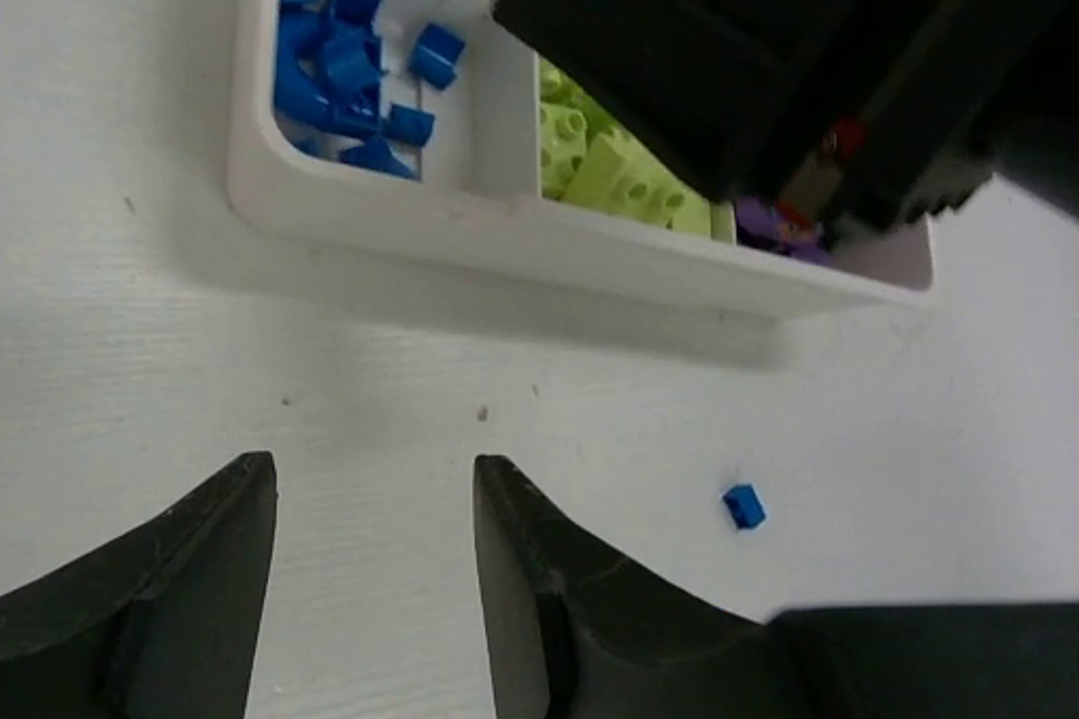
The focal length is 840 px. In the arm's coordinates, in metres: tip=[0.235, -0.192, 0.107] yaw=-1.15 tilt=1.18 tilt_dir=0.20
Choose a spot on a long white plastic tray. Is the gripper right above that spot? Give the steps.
Long white plastic tray: pixel (371, 215)
Spot straight below the gripper: (232, 512)
Error right in the image ≈ 0.024 m
Error up in the image ≈ 0.079 m
Image right, in the arm's axes = (cos(yaw), sin(yaw)) = (cos(-1.15), sin(-1.15)) = (0.408, -0.913)
Image up, in the arm's axes = (-sin(yaw), cos(yaw)) = (0.913, 0.408)
Move = error right · image right + error up · image up = 0.024 · (0.408, -0.913) + 0.079 · (0.913, 0.408) = (0.082, 0.010) m
Target = tip + move = (0.235, -0.192) + (0.082, 0.010) = (0.317, -0.182) m
Length of the move = √(0.082² + 0.010²) = 0.083 m
Lined up (within 0.02 m)? 0.083 ≥ 0.02, so no
